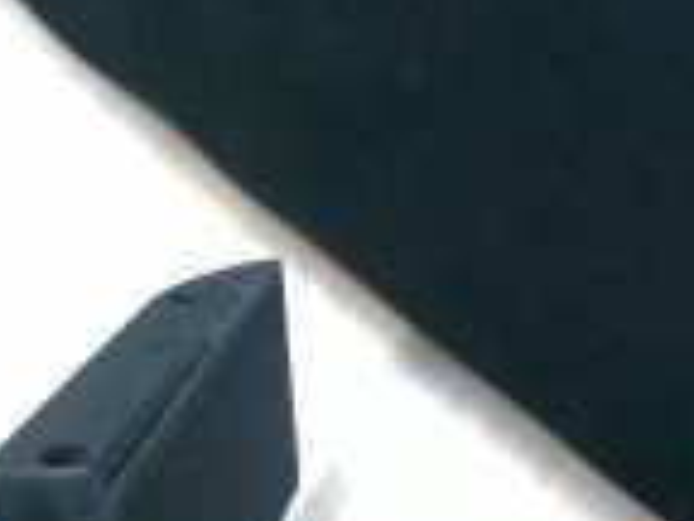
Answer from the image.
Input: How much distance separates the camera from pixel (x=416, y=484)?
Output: 10.8 cm
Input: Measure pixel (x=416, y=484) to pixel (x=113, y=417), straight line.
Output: 4.2 cm
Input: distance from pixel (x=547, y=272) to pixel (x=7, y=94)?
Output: 7.7 cm
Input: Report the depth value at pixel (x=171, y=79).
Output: 14.3 cm
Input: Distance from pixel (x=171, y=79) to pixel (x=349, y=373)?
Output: 5.0 cm
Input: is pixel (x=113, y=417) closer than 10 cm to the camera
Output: yes
